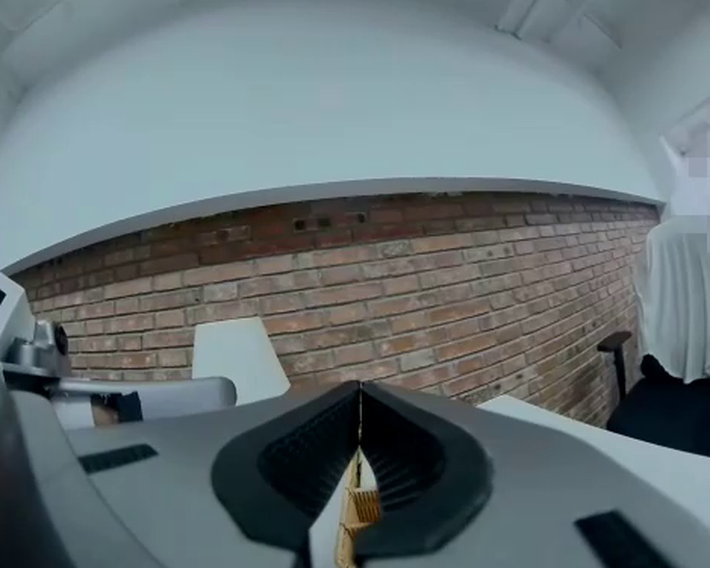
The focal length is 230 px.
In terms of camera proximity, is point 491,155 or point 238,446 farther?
point 491,155

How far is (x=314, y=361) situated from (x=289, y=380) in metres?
0.090

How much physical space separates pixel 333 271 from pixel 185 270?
47.0cm

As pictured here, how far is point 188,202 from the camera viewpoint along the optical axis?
0.517m

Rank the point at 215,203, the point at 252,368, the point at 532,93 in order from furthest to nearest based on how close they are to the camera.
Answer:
the point at 532,93 > the point at 215,203 > the point at 252,368

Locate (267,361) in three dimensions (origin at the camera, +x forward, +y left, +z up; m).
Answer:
(0.447, 0.181, -0.160)

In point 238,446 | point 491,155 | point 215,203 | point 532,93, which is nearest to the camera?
point 238,446

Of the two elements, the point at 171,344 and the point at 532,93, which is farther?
the point at 532,93

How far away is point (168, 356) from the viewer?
1.917 feet

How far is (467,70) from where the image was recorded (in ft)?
2.395

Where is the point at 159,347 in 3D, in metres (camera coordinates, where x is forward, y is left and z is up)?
(0.584, 0.608, -0.203)

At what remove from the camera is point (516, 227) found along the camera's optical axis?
78.3 cm

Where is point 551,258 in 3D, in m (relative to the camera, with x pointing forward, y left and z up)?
(0.788, -0.841, 0.103)

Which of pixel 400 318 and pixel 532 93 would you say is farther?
pixel 532 93

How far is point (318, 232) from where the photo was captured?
68.9 cm

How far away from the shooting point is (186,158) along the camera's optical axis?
0.533m

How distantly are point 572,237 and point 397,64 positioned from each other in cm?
111.1

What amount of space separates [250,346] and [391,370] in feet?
1.343

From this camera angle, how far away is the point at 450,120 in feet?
2.153

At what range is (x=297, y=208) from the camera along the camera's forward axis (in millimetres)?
692

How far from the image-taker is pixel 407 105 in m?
0.644

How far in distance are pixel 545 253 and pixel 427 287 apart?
59.3 cm

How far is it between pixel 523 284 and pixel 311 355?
798mm
